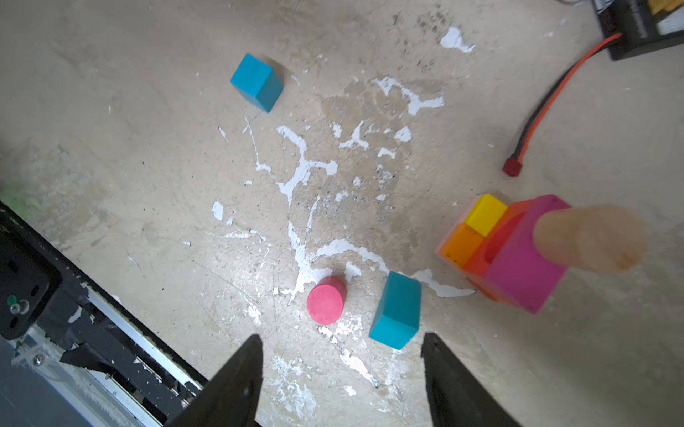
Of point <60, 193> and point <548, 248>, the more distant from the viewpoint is point <60, 193>.
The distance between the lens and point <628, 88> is 21 cm.
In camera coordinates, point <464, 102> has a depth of 22 cm.
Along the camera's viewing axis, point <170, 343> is 23 cm out.
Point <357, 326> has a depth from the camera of 22 cm.
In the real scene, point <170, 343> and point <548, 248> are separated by 31 cm, point to point.
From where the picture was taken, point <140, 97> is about 26 cm away.
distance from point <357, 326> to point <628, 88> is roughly 31 cm
